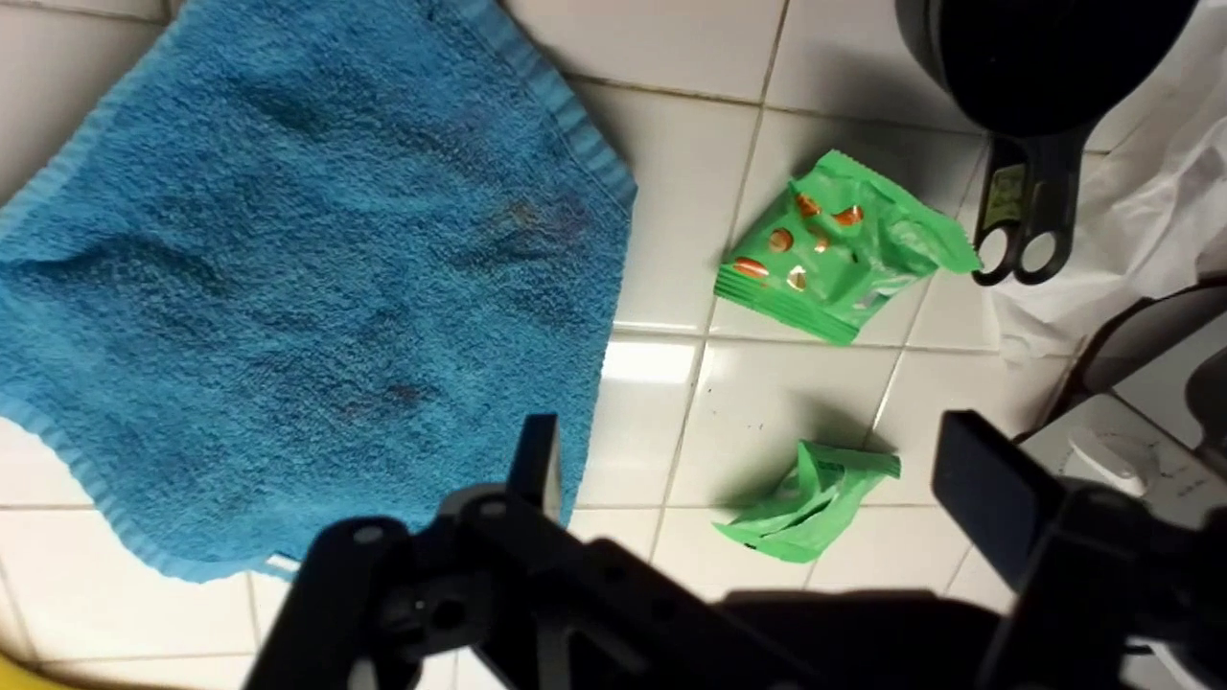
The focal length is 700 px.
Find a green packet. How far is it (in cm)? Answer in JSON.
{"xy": [845, 241], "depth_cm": 30.7}
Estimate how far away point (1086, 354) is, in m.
0.393
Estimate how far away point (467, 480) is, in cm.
35.3
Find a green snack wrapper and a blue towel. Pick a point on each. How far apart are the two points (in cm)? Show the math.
Green snack wrapper: pixel (794, 523), depth ~ 39.2 cm
Blue towel: pixel (312, 236), depth ~ 28.1 cm
Gap across the image ~ 26.2 cm
Depth gap = 39.2 - 28.1 = 11.1 cm
Total distance = sqrt(gap across the image**2 + depth gap**2) = sqrt(26.2**2 + 11.1**2) = 28.5 cm
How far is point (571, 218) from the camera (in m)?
0.295
